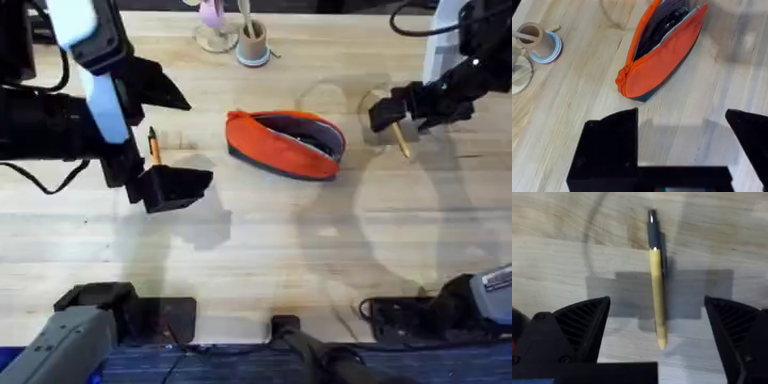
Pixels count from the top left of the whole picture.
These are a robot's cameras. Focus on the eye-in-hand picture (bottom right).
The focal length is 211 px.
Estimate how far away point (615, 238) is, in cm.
19.7
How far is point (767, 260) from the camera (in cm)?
19.4
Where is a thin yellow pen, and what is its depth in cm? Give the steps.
Location: (656, 278)
Opposite edges: (652, 209), (662, 348)
Apparent size = √((662 − 652)² + (348 − 209)²) = 139 px
Physical size ≈ 14.4 cm
Distance = focal length × physical size ÷ apparent size = 211 × 14.4 ÷ 139 = 21.9 cm
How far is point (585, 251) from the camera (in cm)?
20.4
